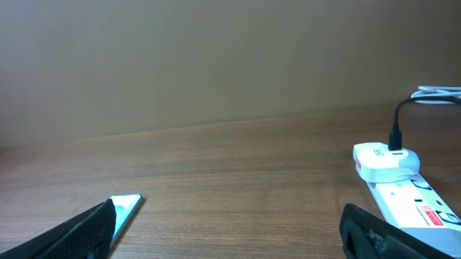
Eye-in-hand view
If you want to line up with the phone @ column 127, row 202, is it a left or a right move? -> Left, that's it.
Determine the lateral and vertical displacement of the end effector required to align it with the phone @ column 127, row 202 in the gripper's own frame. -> Move the gripper 6.9 in left and 8.2 in down.
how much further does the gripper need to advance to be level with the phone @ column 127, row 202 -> 9.3 in from the fingertips.
